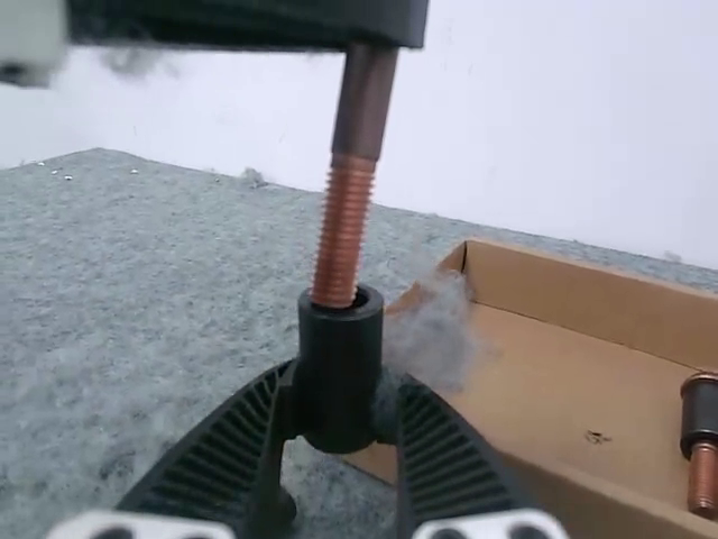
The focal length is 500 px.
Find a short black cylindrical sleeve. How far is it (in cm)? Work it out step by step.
Pixel: (339, 352)
Opposite edges: (296, 365), (380, 372)
Size in the image = √((380 − 296)² + (372 − 365)²) = 84 px
Physical size ≈ 1.9 cm
Distance from the camera = focal length × physical size / size in the image = 500 × 1.9 / 84 = 11.3 cm
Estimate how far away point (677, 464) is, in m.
0.218
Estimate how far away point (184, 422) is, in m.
0.221
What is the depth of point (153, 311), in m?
0.298
